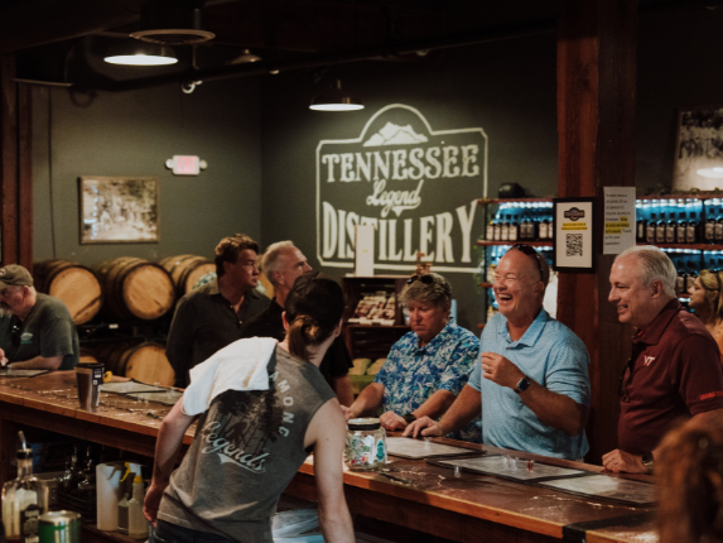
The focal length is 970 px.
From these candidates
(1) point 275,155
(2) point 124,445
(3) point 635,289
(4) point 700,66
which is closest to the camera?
(3) point 635,289

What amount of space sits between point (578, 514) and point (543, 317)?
3.87 feet

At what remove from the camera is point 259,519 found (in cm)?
247

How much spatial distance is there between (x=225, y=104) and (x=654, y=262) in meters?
9.01

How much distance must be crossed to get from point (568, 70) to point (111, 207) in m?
7.18

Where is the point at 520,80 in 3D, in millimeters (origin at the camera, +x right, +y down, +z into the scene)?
(1501, -1805, 9151)

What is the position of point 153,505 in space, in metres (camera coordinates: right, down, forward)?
(-0.62, 0.69, 2.86)

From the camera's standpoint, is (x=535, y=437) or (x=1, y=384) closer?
(x=535, y=437)

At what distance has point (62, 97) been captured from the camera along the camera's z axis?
10.4 m

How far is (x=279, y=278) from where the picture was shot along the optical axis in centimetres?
460

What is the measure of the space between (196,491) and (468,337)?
6.14 ft

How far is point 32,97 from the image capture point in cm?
1020

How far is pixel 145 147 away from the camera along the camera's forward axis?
36.4 ft

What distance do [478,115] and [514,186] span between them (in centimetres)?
112

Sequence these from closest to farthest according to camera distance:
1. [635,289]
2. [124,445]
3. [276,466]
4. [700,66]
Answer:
1. [276,466]
2. [635,289]
3. [124,445]
4. [700,66]

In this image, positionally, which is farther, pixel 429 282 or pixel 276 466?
pixel 429 282

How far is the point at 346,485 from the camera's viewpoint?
3.06 metres

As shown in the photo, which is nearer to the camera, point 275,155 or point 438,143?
point 438,143

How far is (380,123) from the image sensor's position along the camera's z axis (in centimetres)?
1068

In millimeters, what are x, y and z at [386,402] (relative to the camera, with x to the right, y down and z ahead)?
(109, 566, 4199)

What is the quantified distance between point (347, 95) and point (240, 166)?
352 cm

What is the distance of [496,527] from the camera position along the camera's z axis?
8.55 feet

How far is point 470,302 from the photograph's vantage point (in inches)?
376
